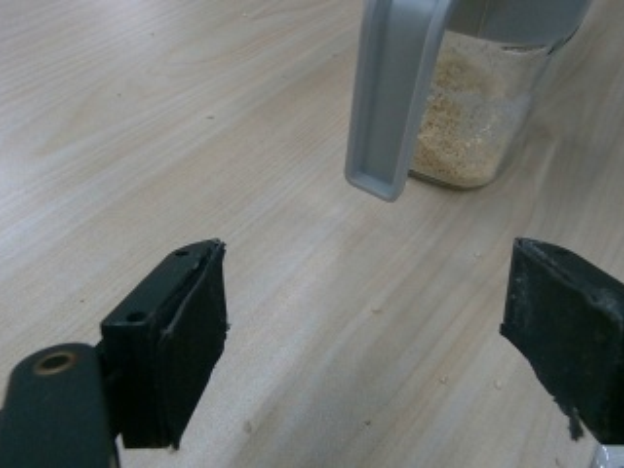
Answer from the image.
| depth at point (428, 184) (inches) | 7.4 |
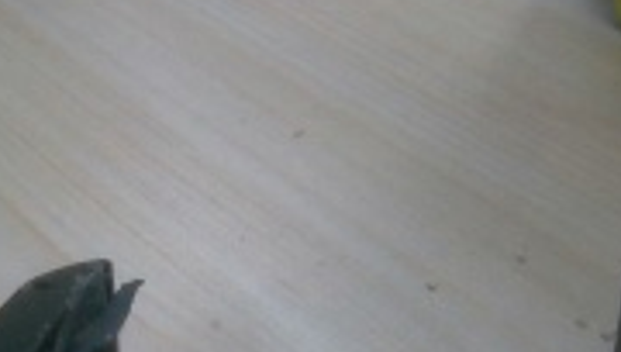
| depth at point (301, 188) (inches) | 6.1 |
